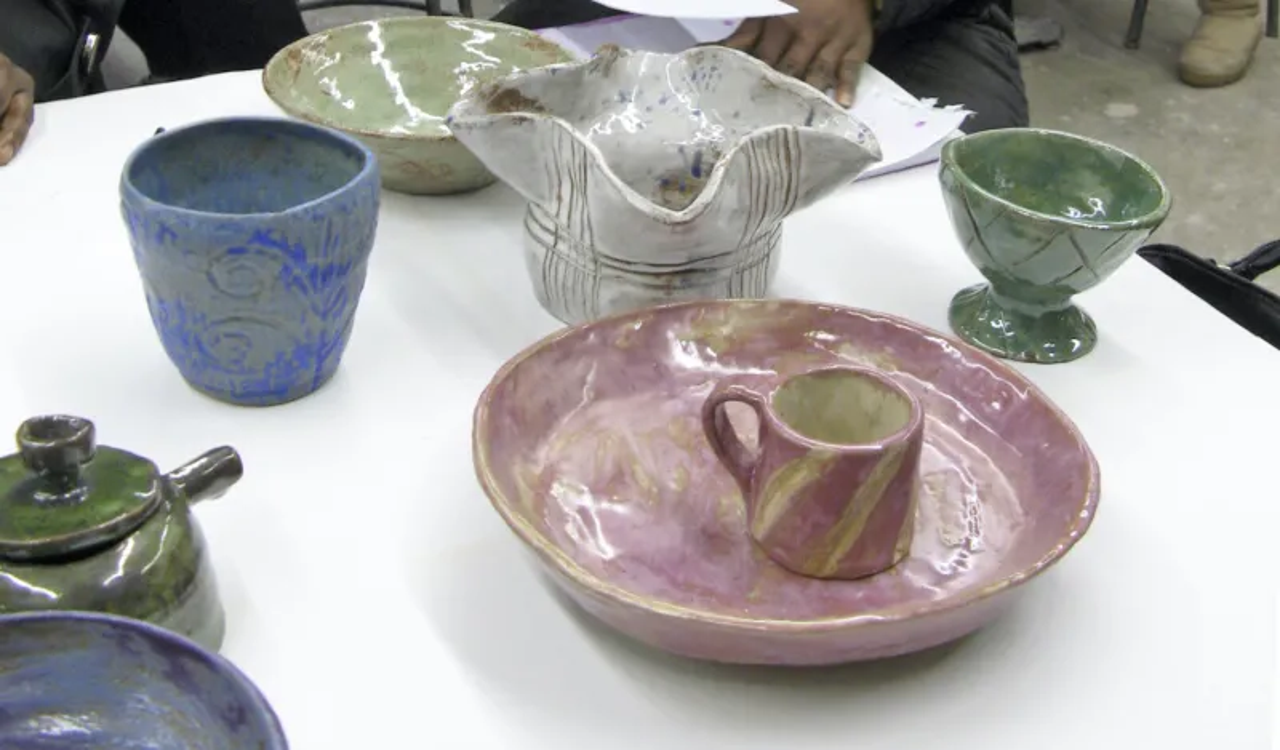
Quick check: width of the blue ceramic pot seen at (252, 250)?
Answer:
It measures about 0.150m.
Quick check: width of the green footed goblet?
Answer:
It measures about 0.135m.
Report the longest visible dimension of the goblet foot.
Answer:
0.088m, roughly.
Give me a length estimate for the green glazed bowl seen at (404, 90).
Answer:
Around 0.213m, longest side.
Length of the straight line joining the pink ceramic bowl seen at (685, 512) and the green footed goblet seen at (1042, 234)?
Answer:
roughly 0.271m
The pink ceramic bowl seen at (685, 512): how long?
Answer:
It measures roughly 0.310m.
